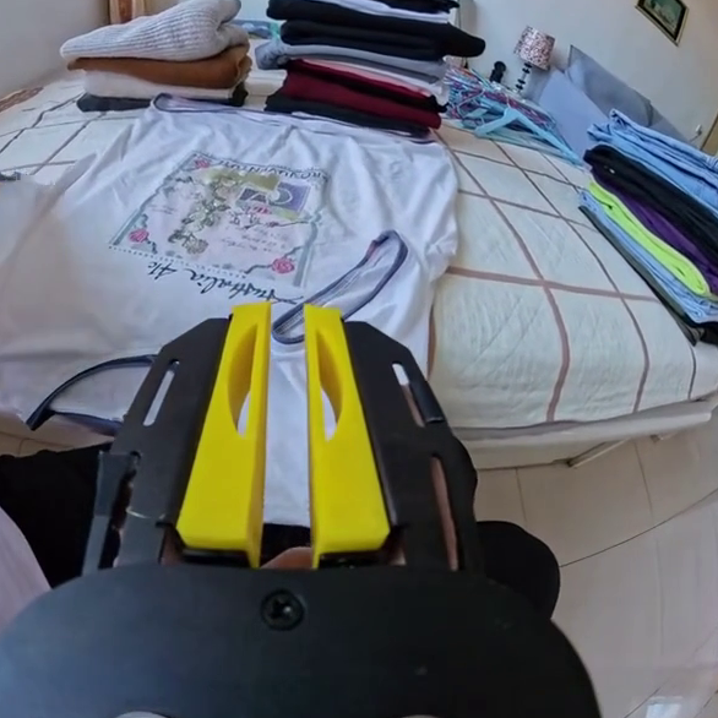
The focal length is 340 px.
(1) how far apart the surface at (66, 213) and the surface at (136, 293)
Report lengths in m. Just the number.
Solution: 0.160
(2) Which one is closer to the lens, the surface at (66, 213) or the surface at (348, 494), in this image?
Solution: surface at (348, 494)
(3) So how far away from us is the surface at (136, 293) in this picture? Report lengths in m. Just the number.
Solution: 0.250
